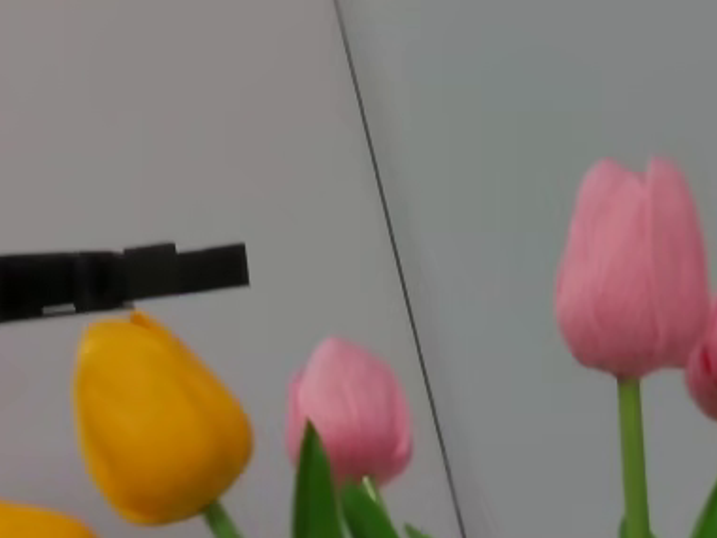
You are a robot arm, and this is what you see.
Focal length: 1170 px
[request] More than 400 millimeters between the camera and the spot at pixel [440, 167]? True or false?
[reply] true
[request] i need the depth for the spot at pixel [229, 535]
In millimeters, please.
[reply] The depth is 256 millimeters.
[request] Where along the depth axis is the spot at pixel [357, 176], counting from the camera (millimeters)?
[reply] About 830 millimeters.
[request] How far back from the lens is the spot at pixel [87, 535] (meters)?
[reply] I'd estimate 0.25 meters.
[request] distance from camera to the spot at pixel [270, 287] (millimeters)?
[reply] Maybe 800 millimeters.
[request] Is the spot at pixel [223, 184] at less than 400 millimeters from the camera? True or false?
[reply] false
